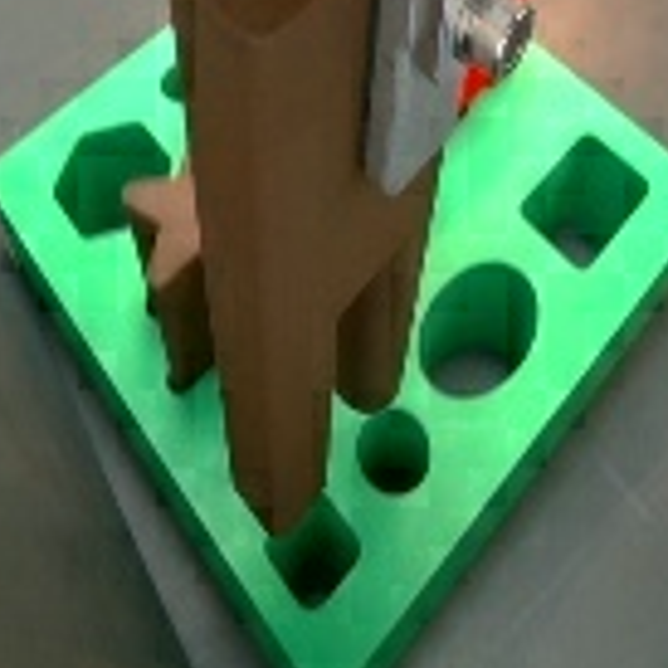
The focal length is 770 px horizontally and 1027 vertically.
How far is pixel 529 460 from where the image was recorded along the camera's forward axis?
0.301 meters

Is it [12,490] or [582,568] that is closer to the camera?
[12,490]

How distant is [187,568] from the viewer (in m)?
0.315

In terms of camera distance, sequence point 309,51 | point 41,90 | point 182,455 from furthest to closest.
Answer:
1. point 41,90
2. point 182,455
3. point 309,51

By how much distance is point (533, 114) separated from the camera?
13.70 inches

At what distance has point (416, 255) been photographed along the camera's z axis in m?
0.200

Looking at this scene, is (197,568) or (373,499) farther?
(197,568)

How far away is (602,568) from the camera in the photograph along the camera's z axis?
1.034 feet

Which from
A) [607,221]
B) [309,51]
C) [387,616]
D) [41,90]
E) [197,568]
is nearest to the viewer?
[309,51]

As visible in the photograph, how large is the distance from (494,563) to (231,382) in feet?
0.548

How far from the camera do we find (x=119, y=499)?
12.83 inches

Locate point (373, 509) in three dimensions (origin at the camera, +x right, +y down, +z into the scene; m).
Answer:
(0.013, 0.045, 0.273)

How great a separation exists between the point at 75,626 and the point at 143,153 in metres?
0.168

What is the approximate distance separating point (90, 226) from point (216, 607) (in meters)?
0.153

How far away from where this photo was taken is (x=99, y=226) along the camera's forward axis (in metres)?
0.374

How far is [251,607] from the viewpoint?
270 mm

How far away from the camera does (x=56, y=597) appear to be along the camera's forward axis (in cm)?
26.9

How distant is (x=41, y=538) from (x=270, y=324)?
0.523 feet

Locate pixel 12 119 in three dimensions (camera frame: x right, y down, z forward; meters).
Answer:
(-0.182, -0.091, 0.416)

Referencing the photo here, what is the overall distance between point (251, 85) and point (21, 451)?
0.221 meters

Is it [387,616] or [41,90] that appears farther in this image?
[41,90]

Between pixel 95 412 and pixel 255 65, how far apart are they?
25.4 cm

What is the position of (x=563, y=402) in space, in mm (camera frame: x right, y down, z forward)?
(85, 19, 291)
